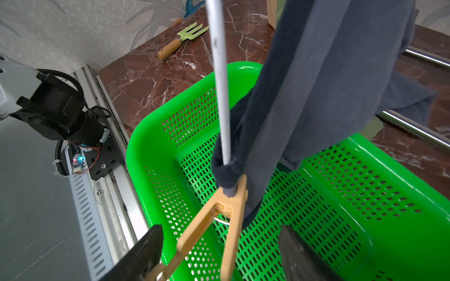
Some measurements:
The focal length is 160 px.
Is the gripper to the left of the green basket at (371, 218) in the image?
Yes

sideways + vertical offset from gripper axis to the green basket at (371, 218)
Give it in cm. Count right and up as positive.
(20.7, -9.7)

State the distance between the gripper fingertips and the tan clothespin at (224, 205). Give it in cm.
1.5

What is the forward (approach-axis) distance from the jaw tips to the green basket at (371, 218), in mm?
89

